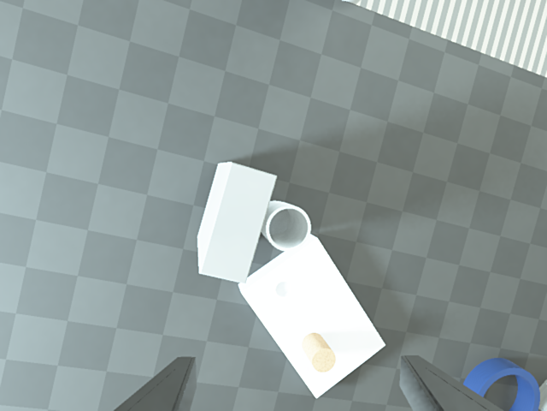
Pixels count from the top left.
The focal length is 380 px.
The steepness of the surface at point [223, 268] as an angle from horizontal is 0°.
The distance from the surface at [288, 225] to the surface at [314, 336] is 11.3 centimeters.
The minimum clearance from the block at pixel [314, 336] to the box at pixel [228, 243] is 4.1 centimeters.
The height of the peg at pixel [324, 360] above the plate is 3.5 centimeters.
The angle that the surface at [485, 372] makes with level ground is 90°.
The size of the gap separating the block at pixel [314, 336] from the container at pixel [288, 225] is 1.6 centimeters.
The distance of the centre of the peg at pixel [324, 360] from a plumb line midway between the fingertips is 14.5 centimeters.
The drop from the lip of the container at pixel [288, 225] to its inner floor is 5.9 centimeters.
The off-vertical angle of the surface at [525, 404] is 0°.
